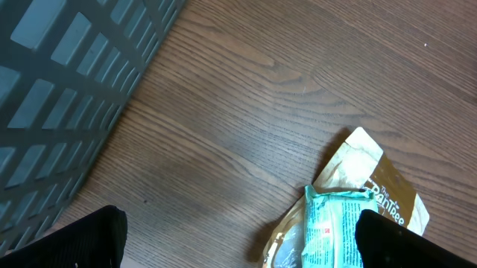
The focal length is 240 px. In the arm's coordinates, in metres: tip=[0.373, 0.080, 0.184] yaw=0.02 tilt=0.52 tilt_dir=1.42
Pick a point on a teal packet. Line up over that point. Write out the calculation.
Teal packet: pixel (333, 208)
Spot straight below the gripper: (222, 171)
Offset right in the picture ≈ 0.114 m
Offset up in the picture ≈ -0.034 m
Picture right, in the arm's axes = (cos(yaw), sin(yaw)) = (cos(0.02), sin(0.02)) = (1.000, 0.020)
Picture up, in the arm's axes = (-sin(yaw), cos(yaw)) = (-0.020, 1.000)
Move = offset right × picture right + offset up × picture up = 0.114 × (1.000, 0.020) + (-0.034) × (-0.020, 1.000) = (0.115, -0.032) m
Target = tip + move = (0.373, 0.080) + (0.115, -0.032) = (0.488, 0.048) m
Length of the move = √(0.115² + (-0.032)²) = 0.119 m
Lined up before the move (within 0.02 m)? 0.119 ≥ 0.02, so no
